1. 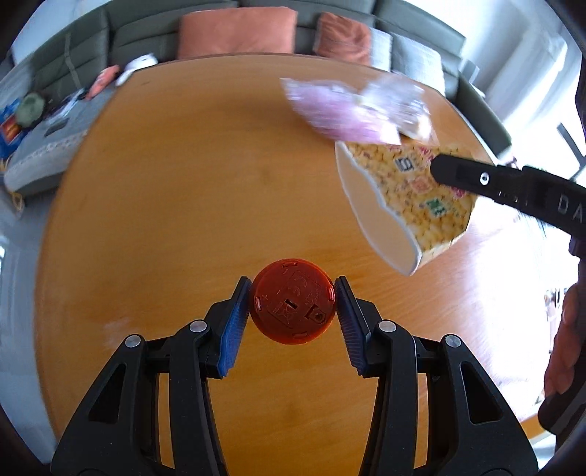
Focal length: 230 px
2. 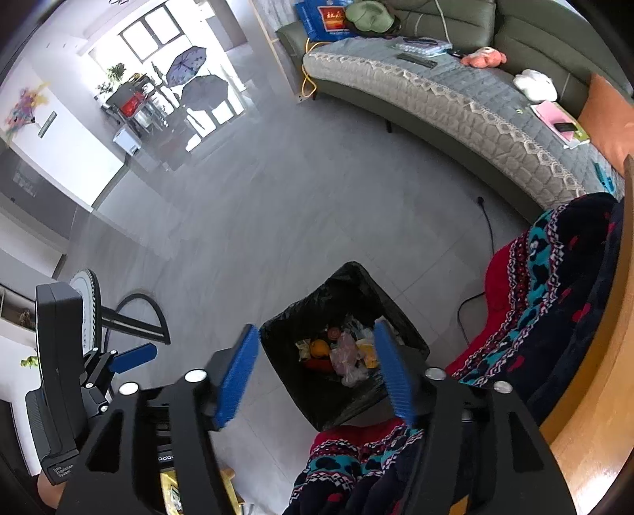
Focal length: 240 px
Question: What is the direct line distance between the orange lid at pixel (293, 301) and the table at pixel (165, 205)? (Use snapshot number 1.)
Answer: It comes to 6.3 inches.

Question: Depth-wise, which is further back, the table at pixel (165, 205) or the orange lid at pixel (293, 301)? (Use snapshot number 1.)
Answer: the table

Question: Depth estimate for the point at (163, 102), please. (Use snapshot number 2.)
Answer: I'd estimate 98.3 inches.

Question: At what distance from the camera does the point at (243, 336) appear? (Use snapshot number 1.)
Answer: 6.0 inches, roughly.

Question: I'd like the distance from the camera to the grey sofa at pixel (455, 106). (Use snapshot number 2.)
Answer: Roughly 21.2 inches from the viewpoint.

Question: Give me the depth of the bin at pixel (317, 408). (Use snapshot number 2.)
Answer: Roughly 22.7 inches from the viewpoint.

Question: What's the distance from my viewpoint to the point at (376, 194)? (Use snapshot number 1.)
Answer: About 4.4 inches from the camera.

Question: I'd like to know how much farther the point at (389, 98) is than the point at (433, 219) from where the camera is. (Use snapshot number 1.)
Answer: My estimate is 3.7 inches.

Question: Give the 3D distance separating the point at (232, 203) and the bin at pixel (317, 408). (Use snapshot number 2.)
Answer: Straight line: 40.6 inches.

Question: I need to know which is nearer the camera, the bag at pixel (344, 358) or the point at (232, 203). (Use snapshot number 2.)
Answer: The bag at pixel (344, 358) is nearer the lens.

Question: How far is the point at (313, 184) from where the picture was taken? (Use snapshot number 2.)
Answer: About 42.2 inches.

